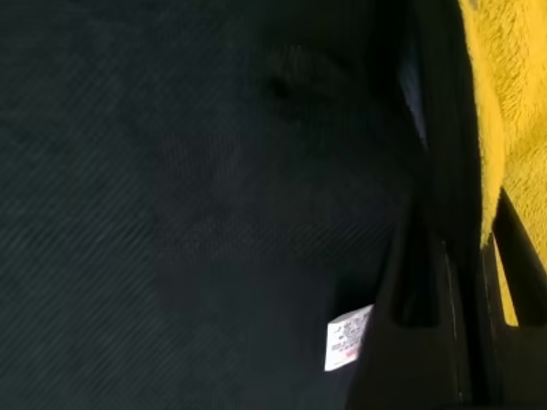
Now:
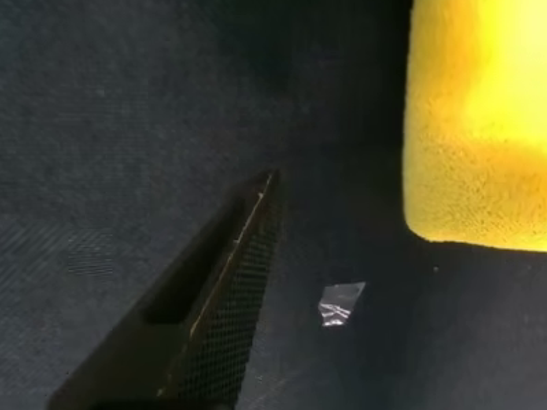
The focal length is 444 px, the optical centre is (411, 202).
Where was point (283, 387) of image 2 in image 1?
out of view
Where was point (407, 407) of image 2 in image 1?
out of view
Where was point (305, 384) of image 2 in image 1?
out of view
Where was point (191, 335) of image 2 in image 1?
on the gripper
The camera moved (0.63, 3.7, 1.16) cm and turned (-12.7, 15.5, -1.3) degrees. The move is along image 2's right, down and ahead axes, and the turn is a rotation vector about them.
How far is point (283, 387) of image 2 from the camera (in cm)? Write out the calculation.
In image 1: out of view, so can't triangulate
Depth ≈ 21.8 cm
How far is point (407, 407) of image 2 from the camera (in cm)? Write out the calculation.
In image 1: out of view, so can't triangulate
Depth ≈ 27.6 cm
